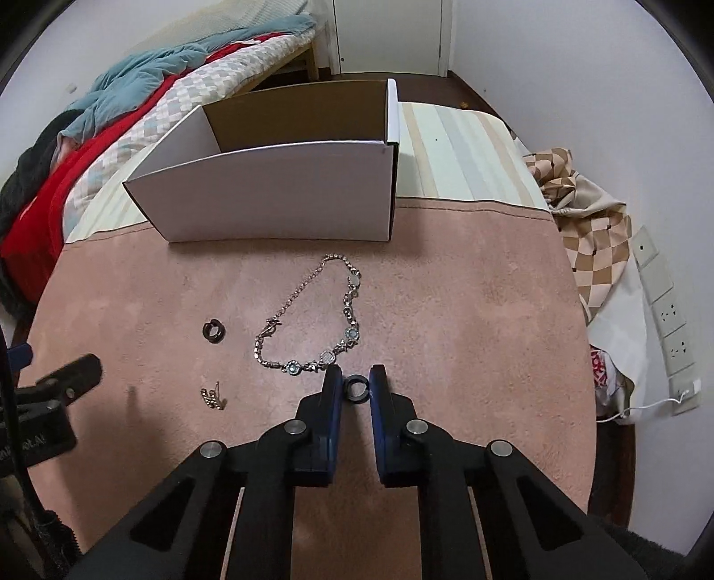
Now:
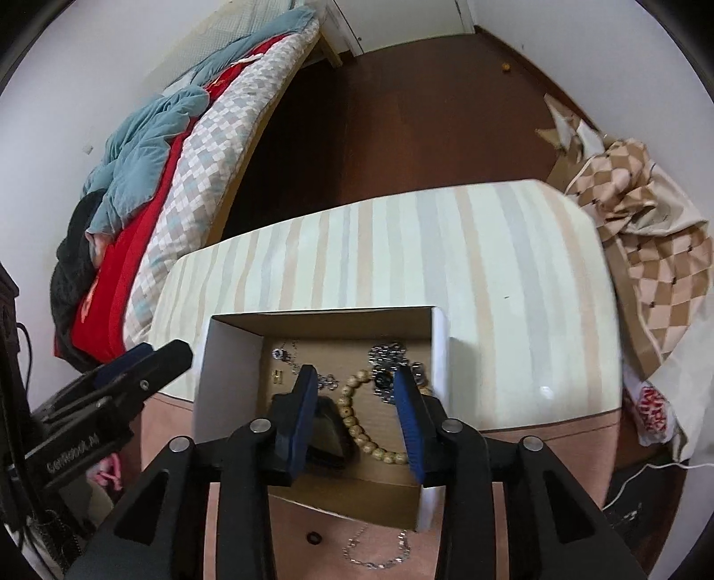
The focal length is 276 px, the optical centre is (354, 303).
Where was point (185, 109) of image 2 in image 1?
[186, 57]
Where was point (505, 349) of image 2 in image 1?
[438, 158]
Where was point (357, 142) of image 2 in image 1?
hidden
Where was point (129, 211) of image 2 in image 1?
[108, 119]
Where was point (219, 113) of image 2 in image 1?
[213, 68]
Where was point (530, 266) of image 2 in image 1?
[455, 130]
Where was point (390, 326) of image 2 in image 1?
[350, 112]
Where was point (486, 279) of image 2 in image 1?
[421, 131]
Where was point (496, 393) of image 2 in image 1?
[435, 177]
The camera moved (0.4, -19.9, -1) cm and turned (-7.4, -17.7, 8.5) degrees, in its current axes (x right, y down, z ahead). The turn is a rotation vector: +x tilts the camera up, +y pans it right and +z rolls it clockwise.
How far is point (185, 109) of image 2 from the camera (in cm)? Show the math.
Same point in image 1: (186, 57)
Lens distortion: too large to triangulate
Estimated depth: about 54.0 cm
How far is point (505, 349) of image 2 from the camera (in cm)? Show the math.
Same point in image 1: (438, 158)
Lens distortion: too large to triangulate
Estimated depth: about 17.4 cm
